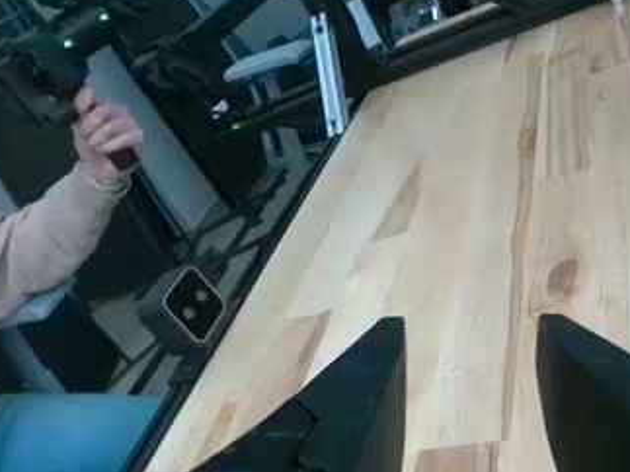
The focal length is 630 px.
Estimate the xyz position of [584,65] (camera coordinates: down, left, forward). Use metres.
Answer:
(-0.150, -0.235, 0.519)

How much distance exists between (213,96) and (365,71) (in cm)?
24.4

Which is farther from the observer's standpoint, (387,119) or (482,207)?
(387,119)

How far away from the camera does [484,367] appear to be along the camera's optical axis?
0.304 meters

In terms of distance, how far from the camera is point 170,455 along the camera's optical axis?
38.5cm

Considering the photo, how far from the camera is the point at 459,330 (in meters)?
0.336

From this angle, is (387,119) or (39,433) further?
(39,433)

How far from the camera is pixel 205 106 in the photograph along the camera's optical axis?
0.905m

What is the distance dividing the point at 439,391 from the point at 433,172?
0.767 feet

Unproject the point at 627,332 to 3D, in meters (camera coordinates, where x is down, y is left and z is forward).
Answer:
(0.045, -0.144, 0.272)

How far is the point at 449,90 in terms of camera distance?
24.83 inches

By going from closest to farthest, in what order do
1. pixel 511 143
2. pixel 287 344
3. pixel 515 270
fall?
1. pixel 515 270
2. pixel 287 344
3. pixel 511 143

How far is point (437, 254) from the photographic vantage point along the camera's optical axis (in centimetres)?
40.6

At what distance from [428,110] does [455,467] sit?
0.419 m

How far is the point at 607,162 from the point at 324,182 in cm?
27.7

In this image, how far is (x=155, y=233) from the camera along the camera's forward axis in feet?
10.095

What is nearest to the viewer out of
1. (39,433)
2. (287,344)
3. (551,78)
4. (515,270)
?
(515,270)

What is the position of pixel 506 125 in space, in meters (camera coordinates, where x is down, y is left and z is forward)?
(-0.091, -0.159, 0.503)

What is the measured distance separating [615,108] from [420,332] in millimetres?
236

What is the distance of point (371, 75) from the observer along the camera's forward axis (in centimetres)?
77.6

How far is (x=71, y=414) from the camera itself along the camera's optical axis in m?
0.949

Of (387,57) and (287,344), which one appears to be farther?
(387,57)

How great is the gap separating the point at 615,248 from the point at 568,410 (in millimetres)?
270
